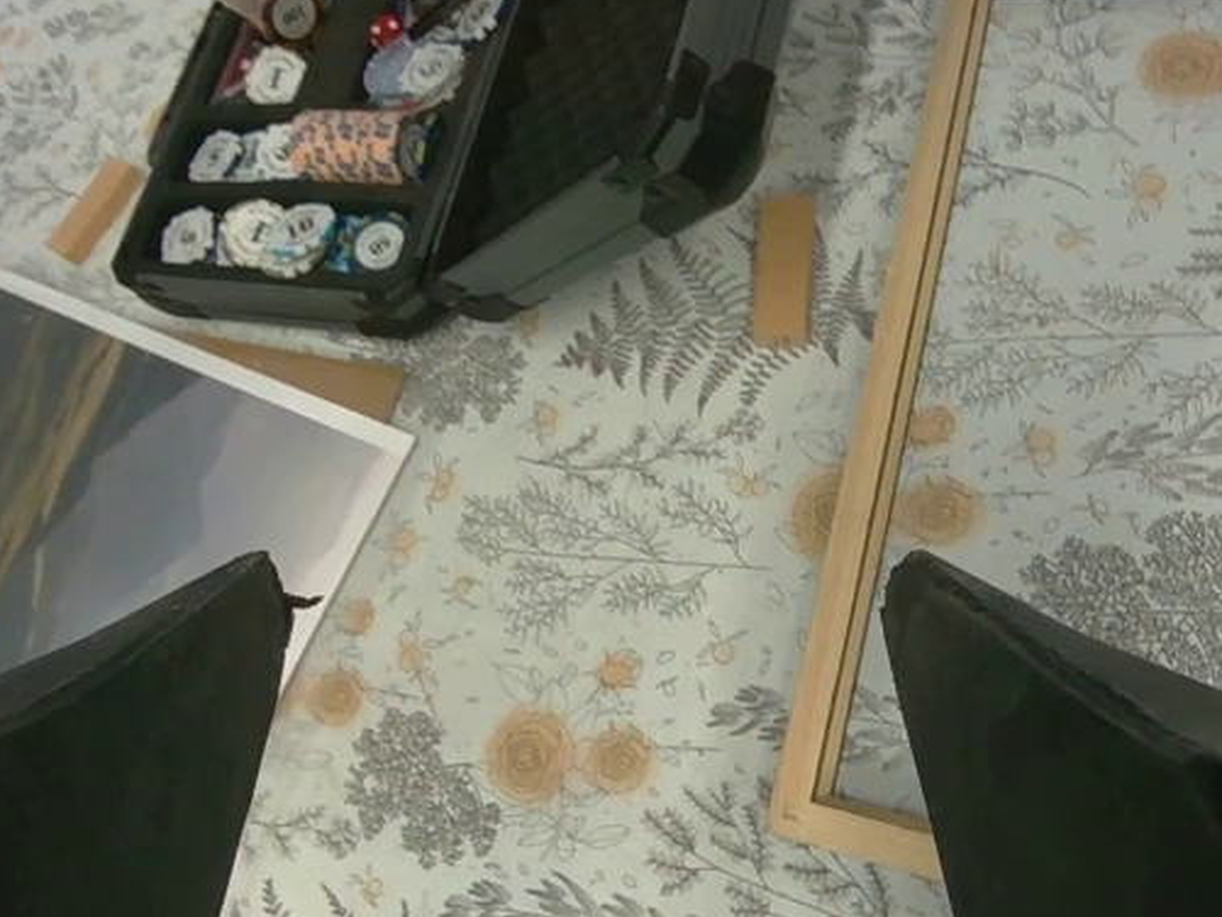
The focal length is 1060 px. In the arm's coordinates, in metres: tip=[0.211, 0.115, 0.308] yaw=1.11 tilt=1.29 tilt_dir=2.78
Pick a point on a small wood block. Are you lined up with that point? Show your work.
Small wood block: pixel (781, 301)
Going straight down, the gripper lands at: (854, 776)
Gap right in the picture ≈ -0.011 m
Gap up in the picture ≈ 0.211 m
Picture right, in the arm's axes = (cos(yaw), sin(yaw)) = (cos(1.11), sin(1.11)) = (0.445, 0.896)
Picture up, in the arm's axes = (-sin(yaw), cos(yaw)) = (-0.896, 0.445)
Move = gap right × picture right + gap up × picture up = -0.011 × (0.445, 0.896) + 0.211 × (-0.896, 0.445) = (-0.194, 0.084) m
Goal = tip + move = (0.211, 0.115) + (-0.194, 0.084) = (0.017, 0.199) m
Distance to move = √((-0.194)² + 0.084²) = 0.211 m
Lined up (within 0.02 m)? 0.211 ≥ 0.02, so no
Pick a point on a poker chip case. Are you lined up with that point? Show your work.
Poker chip case: pixel (625, 15)
Going straight down, the gripper lands at: (854, 776)
Gap right in the picture ≈ -0.058 m
Gap up in the picture ≈ 0.325 m
Picture right, in the arm's axes = (cos(yaw), sin(yaw)) = (cos(1.11), sin(1.11)) = (0.445, 0.896)
Picture up, in the arm's axes = (-sin(yaw), cos(yaw)) = (-0.896, 0.445)
Move = gap right × picture right + gap up × picture up = -0.058 × (0.445, 0.896) + 0.325 × (-0.896, 0.445) = (-0.317, 0.093) m
Goal = tip + move = (0.211, 0.115) + (-0.317, 0.093) = (-0.106, 0.208) m
Distance to move = √((-0.317)² + 0.093²) = 0.330 m
Lined up (within 0.02 m)? 0.330 ≥ 0.02, so no
